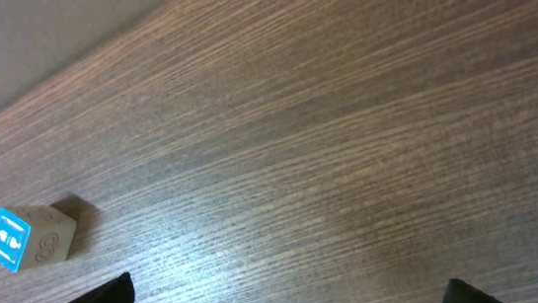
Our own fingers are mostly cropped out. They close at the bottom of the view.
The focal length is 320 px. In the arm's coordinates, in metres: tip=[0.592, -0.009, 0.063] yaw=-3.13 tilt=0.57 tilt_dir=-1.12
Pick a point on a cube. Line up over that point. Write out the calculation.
Cube: at (31, 235)
Where the gripper would land: (324, 257)
Gap right in the image ~ -0.161 m
Gap up in the image ~ 0.008 m
Image right, in the arm's axes = (cos(yaw), sin(yaw)) = (cos(-3.13), sin(-3.13)) = (-1.000, -0.012)
Image up, in the arm's axes = (-sin(yaw), cos(yaw)) = (0.012, -1.000)
Move = gap right * image right + gap up * image up = -0.161 * (-1.000, -0.012) + 0.008 * (0.012, -1.000) = (0.161, -0.006) m
Goal = tip + move = (0.592, -0.009) + (0.161, -0.006) = (0.753, -0.015) m
Distance to move = sqrt(0.161**2 + (-0.006)**2) = 0.161 m
Lined up before moving (within 0.02 m)? 0.161 >= 0.02, so no
